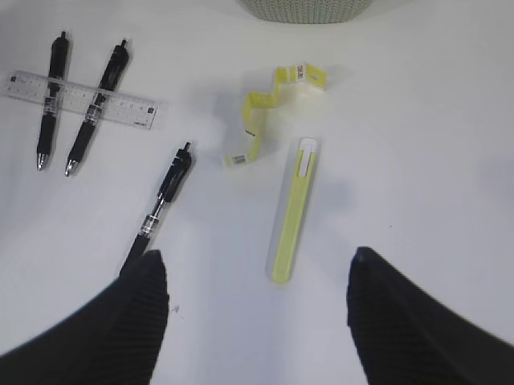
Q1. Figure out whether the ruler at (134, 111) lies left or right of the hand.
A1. left

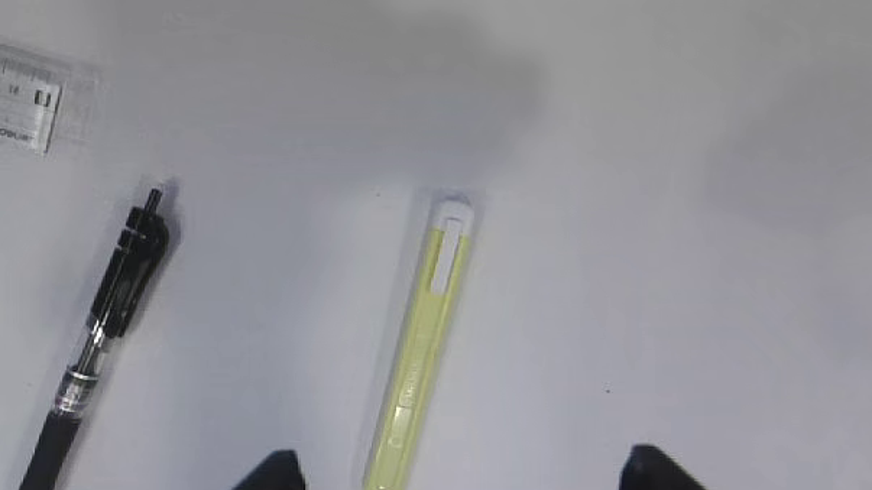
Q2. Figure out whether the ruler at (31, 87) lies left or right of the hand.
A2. left

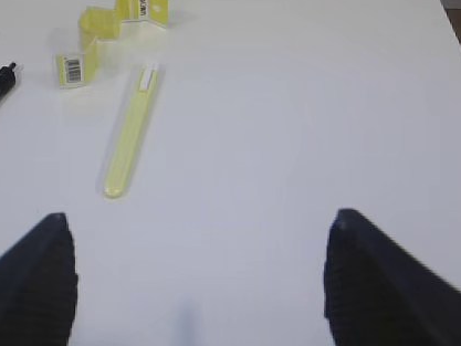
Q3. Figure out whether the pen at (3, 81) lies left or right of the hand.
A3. left

